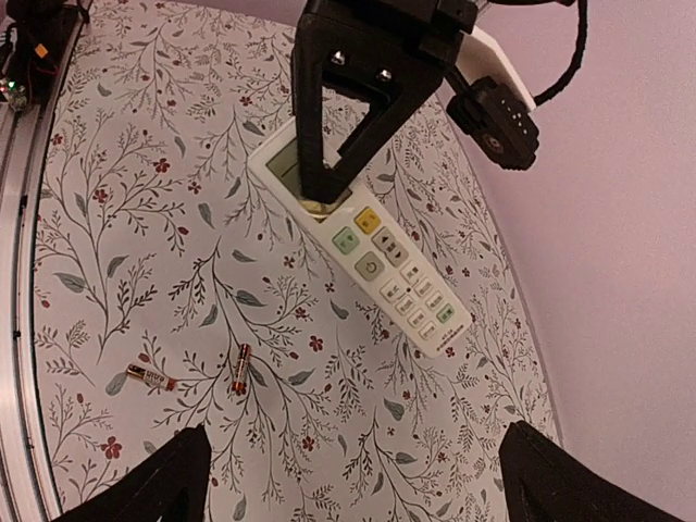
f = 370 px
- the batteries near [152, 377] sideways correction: 16.8 cm left
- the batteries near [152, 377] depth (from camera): 27.6 cm
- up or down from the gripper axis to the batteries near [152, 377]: down
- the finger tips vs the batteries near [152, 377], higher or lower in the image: lower
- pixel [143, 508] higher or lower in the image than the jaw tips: lower
